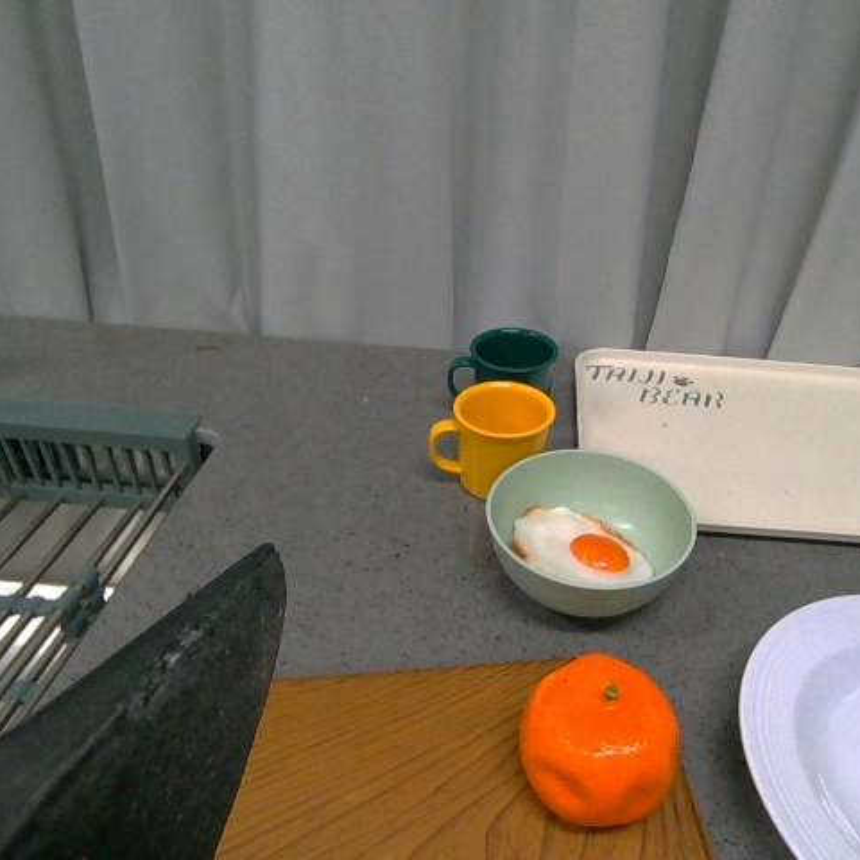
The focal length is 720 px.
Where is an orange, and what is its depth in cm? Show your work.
Position in the image: (597, 721)
Opposite edges: (520, 740), (679, 740)
Size in the image = 679 - 520 = 159 px
Real size ≈ 7.3 cm
Depth = focal length × real size / size in the image = 720 × 7.3 / 159 = 33.1 cm
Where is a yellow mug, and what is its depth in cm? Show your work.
Position in the image: (502, 420)
Opposite edges: (456, 473), (530, 388)
Size in the image = √((530 - 456)² + (473 - 388)²) = 113 px
Real size ≈ 8.9 cm
Depth = focal length × real size / size in the image = 720 × 8.9 / 113 = 56.7 cm
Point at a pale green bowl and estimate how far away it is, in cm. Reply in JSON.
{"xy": [602, 484], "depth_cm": 51.6}
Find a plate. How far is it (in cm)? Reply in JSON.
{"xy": [844, 774], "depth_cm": 37.5}
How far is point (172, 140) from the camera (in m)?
0.660
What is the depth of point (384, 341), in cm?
77.1
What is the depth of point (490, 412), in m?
0.571
